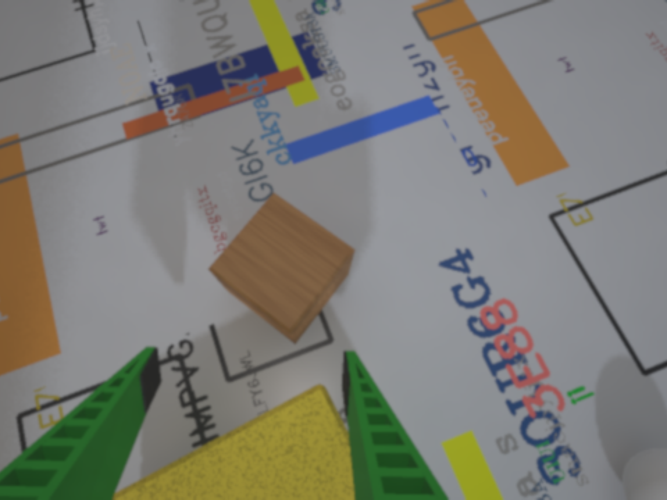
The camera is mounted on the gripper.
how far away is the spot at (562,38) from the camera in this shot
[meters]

0.26

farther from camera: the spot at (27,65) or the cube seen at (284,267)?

spot at (27,65)

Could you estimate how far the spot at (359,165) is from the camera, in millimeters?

226

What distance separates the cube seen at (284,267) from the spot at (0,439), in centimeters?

15

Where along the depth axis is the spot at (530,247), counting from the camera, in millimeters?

216

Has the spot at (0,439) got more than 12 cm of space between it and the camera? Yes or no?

yes

